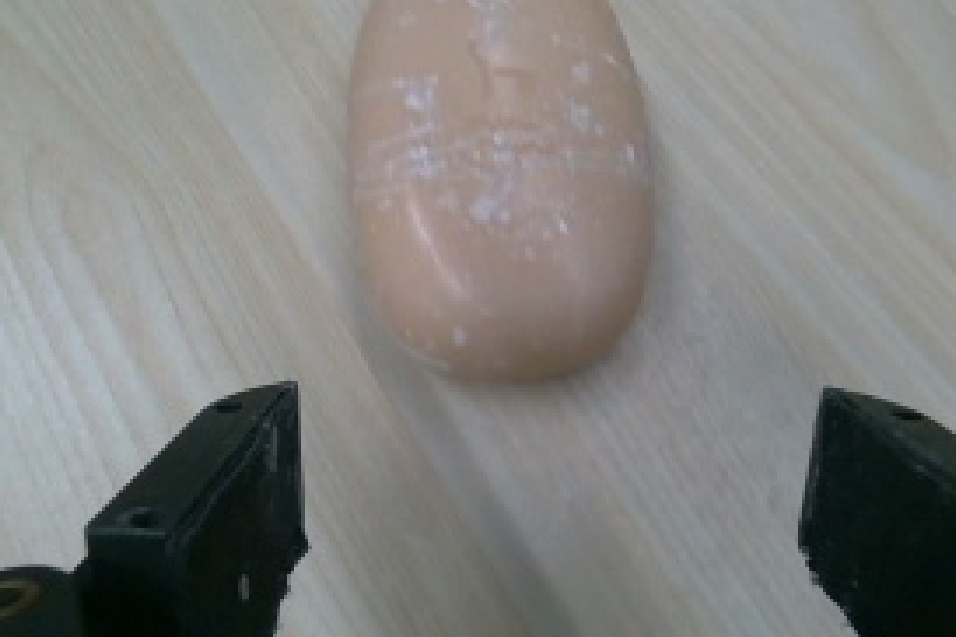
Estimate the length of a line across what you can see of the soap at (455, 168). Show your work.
Real size ≈ 5.6 cm
Edge pixels: (348, 173), (649, 161)
Size in pixels = sqrt((649 - 348)^2 + (173 - 161)^2) = 301 px
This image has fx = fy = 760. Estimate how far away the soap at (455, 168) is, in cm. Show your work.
Distance = focal length * real size / size in pixels = 760 * 5.6 / 301 = 14.1 cm
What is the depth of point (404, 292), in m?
0.136
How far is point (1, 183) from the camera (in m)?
0.161
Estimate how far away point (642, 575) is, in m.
0.145
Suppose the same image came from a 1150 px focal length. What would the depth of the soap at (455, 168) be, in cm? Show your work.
Distance = focal length * real size / size in pixels = 1150 * 5.6 / 301 = 21.4 cm
